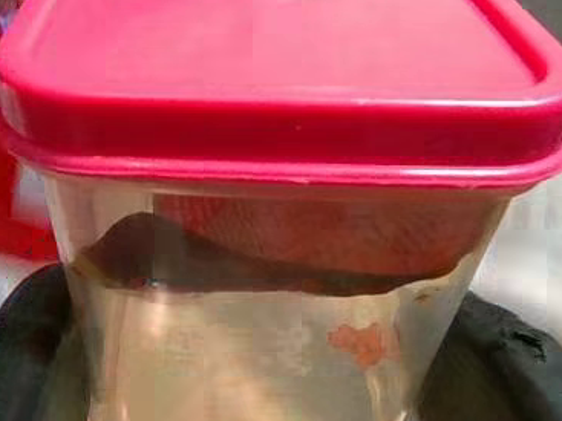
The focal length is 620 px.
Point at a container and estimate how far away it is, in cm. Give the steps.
Position in the image: (281, 163)
Endpoints: (41, 175), (537, 184)
Size in pixels = √((537 - 41)² + (184 - 175)²) = 496 px
True size ≈ 4.9 cm
Distance = focal length × true size / size in pixels = 620 × 4.9 / 496 = 6.1 cm
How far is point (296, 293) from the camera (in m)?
0.076
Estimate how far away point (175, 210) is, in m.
0.065
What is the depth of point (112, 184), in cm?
6.1
